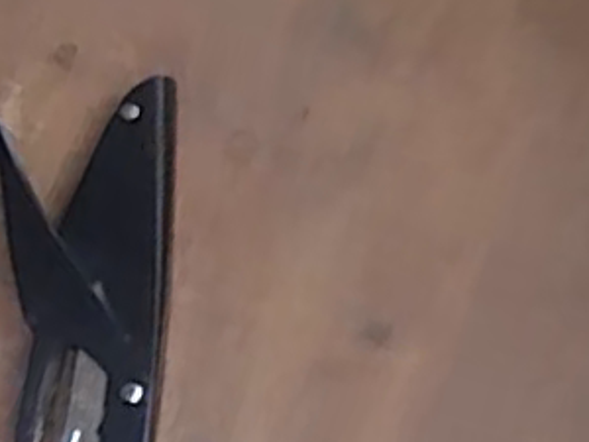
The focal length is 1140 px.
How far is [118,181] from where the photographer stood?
43.2 cm

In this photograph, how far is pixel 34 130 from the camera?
1.513 feet

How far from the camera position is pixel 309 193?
451mm

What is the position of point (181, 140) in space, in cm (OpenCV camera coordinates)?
(-4.5, -3.2, 45.8)

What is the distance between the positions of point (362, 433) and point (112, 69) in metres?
0.176

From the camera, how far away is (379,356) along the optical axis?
0.433 metres

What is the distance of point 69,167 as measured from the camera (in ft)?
1.496

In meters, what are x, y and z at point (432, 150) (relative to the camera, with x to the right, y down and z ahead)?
(0.056, -0.028, 0.457)

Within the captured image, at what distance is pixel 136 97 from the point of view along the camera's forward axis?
441 mm

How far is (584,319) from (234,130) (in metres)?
0.155

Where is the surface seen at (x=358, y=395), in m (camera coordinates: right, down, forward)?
(0.024, 0.065, 0.428)

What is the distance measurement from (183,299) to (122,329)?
3.3cm

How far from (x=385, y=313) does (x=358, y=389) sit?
3.1 centimetres

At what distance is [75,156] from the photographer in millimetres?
457

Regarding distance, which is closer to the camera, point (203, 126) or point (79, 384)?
point (79, 384)

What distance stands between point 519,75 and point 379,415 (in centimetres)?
15.1

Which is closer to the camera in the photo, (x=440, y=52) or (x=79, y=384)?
(x=79, y=384)

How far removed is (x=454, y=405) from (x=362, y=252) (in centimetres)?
6.8

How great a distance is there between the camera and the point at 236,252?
0.446 metres

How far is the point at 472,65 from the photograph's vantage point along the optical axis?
1.536 ft
